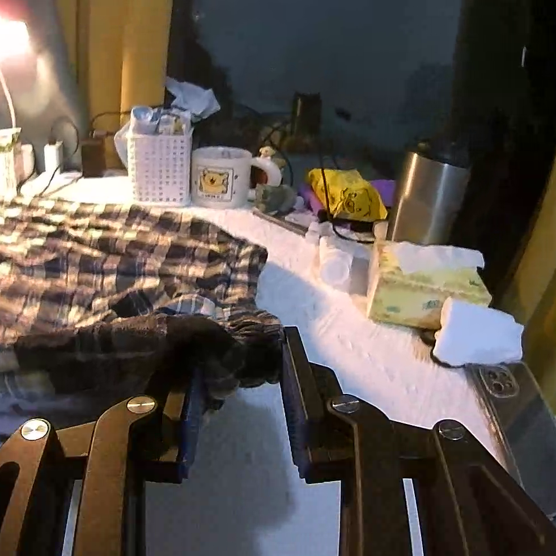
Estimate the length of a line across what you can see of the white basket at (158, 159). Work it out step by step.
Physical size ≈ 9.4 cm
Opposite edges: (128, 169), (190, 167)
Apparent size = sqrt((190 - 128)^2 + (169 - 167)^2) = 62 px
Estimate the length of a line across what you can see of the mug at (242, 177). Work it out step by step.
Physical size ≈ 14.4 cm
Opposite edges: (191, 177), (281, 178)
Apparent size = sqrt((281 - 191)^2 + (178 - 177)^2) = 90 px
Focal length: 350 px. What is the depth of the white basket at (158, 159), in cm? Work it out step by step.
Depth = focal length * physical size / apparent size = 350 * 9.4 / 62 = 53.1 cm
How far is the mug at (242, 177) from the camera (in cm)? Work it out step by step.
Depth = focal length * physical size / apparent size = 350 * 14.4 / 90 = 56.0 cm
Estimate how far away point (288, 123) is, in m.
0.652
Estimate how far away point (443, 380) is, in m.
0.245
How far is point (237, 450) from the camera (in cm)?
19.3
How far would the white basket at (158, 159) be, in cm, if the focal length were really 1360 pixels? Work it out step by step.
Depth = focal length * physical size / apparent size = 1360 * 9.4 / 62 = 206.2 cm
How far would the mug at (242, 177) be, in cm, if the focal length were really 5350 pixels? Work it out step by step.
Depth = focal length * physical size / apparent size = 5350 * 14.4 / 90 = 856.0 cm
